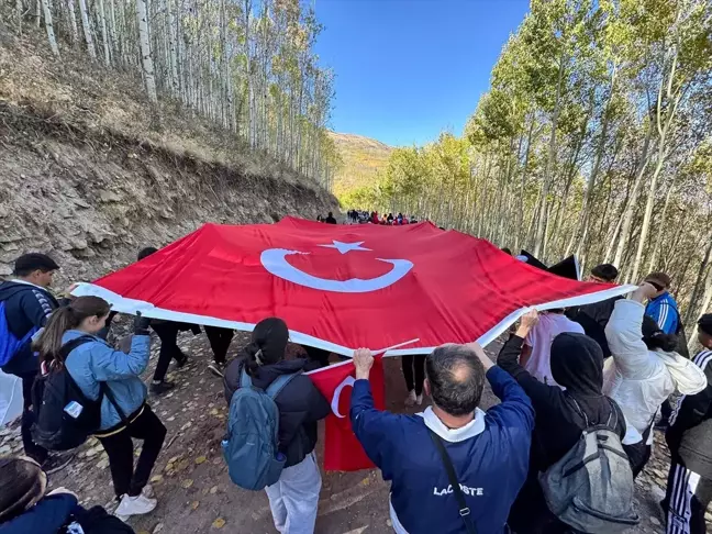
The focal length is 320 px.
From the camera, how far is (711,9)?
912 centimetres

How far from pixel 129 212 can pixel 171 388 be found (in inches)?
184

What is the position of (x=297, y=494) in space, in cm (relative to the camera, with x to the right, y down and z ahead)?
(-46, 180, 255)

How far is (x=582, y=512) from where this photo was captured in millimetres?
1768

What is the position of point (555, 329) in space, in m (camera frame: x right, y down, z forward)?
(1.85, 0.58, 3.00)

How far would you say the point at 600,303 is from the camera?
166 inches

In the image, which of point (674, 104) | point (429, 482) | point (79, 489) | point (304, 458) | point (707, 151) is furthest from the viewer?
point (707, 151)

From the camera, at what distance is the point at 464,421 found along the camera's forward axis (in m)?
1.54

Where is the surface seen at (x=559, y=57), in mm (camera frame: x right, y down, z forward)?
(8375, -8601, 13312)

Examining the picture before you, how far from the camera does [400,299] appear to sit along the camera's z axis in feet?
11.4

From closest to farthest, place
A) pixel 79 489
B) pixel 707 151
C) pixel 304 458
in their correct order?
pixel 304 458 → pixel 79 489 → pixel 707 151

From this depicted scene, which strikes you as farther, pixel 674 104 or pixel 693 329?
pixel 693 329

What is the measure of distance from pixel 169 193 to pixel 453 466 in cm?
974

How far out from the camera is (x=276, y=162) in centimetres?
2214

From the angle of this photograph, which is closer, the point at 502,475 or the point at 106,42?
the point at 502,475

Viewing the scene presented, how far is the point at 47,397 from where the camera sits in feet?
7.48

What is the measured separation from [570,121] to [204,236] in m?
17.5

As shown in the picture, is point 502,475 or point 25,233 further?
point 25,233

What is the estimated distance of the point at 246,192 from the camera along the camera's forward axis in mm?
13969

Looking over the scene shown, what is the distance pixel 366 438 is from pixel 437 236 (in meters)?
4.26

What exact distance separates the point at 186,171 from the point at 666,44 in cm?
1560

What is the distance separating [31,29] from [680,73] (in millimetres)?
20021

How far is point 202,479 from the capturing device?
340cm
